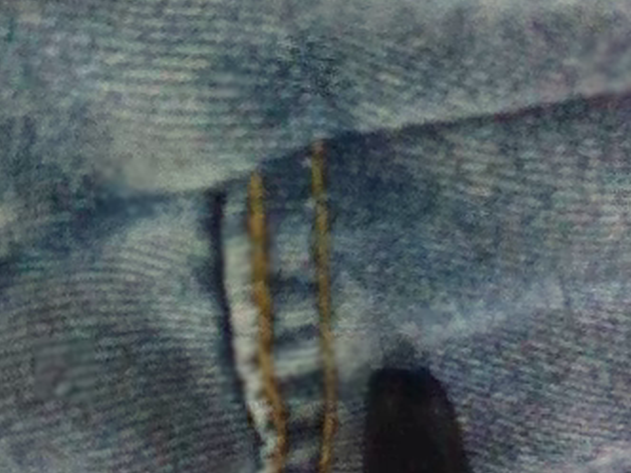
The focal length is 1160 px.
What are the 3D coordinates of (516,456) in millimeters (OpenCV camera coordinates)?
(21, 23, 127)

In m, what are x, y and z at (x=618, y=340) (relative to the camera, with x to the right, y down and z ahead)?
(0.032, 0.011, 0.127)

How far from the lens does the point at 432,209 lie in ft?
0.39

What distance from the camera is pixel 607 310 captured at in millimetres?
126

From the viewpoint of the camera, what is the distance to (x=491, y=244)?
0.12 meters

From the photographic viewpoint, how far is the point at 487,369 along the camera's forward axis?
0.12 meters

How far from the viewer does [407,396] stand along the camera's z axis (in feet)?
0.39

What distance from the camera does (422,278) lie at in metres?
0.12

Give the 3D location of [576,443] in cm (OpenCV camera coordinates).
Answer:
(2.8, 2.2, 12.8)

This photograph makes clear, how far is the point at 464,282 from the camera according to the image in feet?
0.40

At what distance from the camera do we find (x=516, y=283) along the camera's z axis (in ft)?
0.40

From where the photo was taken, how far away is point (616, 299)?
0.412 feet
